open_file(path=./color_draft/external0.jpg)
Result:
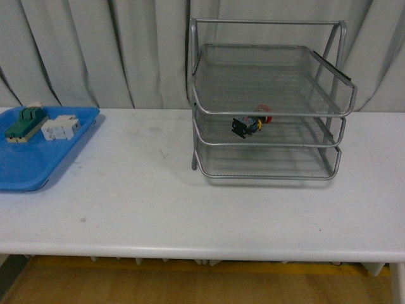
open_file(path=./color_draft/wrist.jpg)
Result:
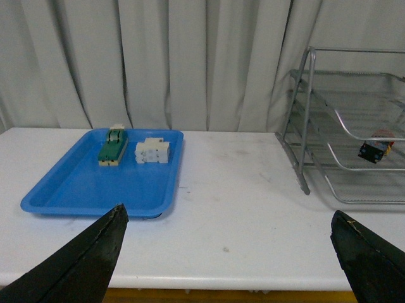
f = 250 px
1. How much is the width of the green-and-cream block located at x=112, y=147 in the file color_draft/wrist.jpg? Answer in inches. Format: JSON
{"estimate_in": 2.1}
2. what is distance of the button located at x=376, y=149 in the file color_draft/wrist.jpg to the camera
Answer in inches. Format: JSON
{"estimate_in": 18.2}
